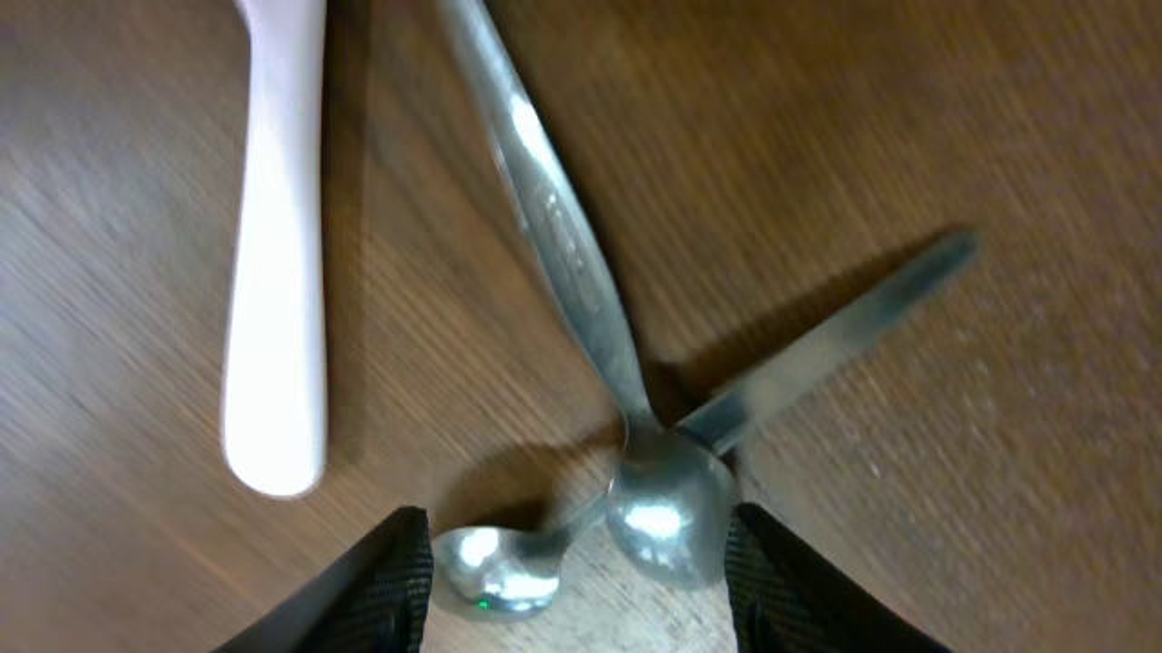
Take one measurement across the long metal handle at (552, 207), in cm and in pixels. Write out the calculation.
Actual size ≈ 1.1 cm
Edges: (521, 223), (576, 197)
Size in the image = √((576 − 521)² + (223 − 197)²) = 61 px
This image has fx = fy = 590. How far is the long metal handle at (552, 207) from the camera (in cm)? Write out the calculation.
Distance = focal length × actual size / size in the image = 590 × 1.1 / 61 = 10.6 cm
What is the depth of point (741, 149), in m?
0.106
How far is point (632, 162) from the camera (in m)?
0.107
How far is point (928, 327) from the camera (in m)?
0.114
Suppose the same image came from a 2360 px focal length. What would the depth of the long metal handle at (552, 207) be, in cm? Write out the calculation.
Distance = focal length × actual size / size in the image = 2360 × 1.1 / 61 = 42.6 cm
